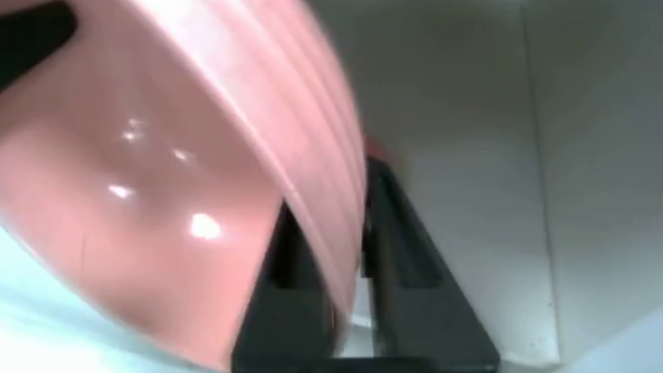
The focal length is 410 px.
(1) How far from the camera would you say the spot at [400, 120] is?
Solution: 42 centimetres.
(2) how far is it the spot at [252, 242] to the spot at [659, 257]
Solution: 21 centimetres.
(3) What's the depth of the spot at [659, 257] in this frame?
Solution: 22 centimetres.
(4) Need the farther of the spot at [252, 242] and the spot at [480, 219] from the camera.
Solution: The spot at [480, 219].
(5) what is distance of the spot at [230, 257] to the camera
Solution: 16 centimetres.
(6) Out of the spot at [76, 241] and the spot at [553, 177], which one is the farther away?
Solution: The spot at [553, 177].
